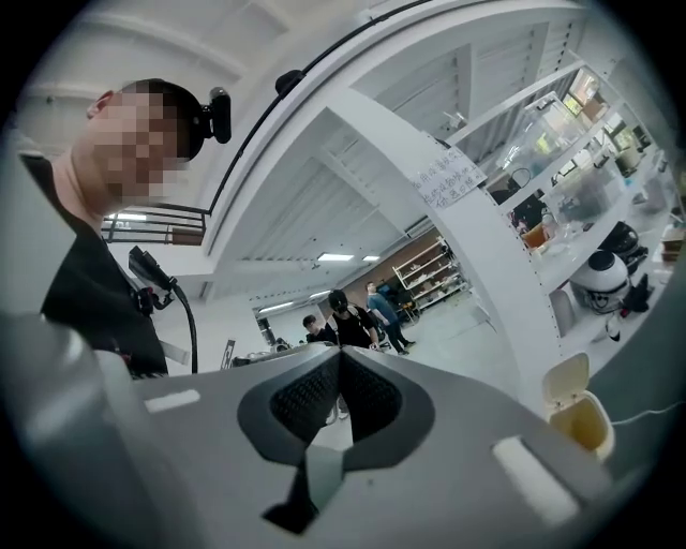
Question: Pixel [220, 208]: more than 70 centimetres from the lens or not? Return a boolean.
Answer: True

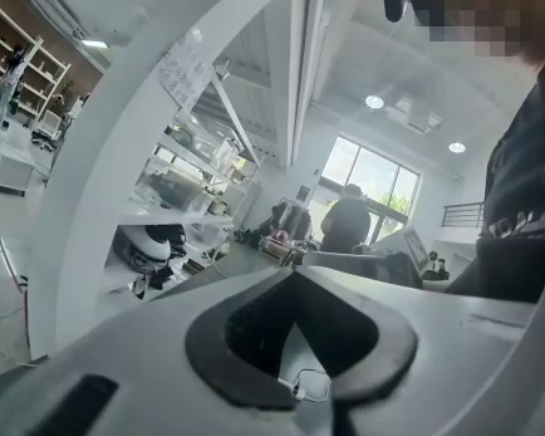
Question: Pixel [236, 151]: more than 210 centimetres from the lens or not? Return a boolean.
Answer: False

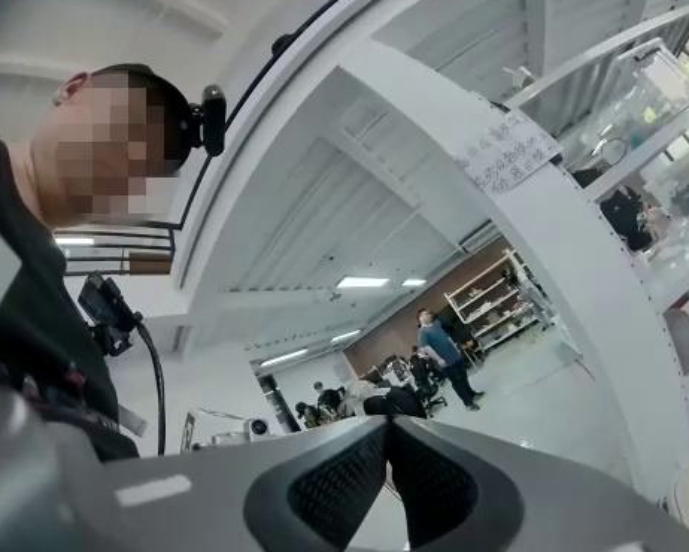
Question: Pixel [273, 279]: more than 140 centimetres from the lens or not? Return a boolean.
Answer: True

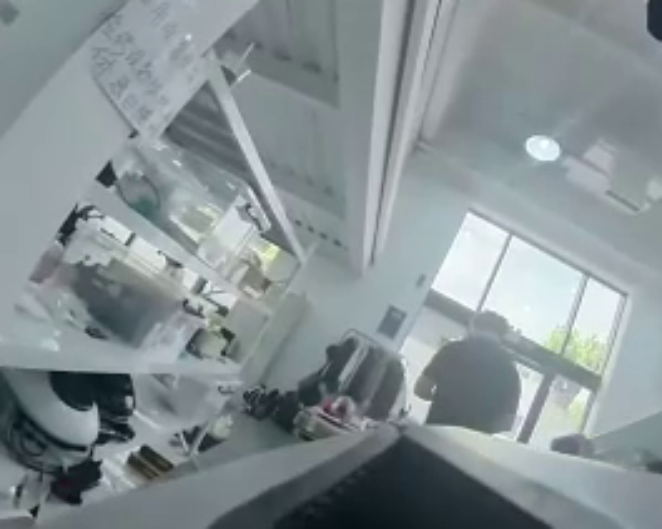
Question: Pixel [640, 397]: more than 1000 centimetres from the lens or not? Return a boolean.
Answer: False

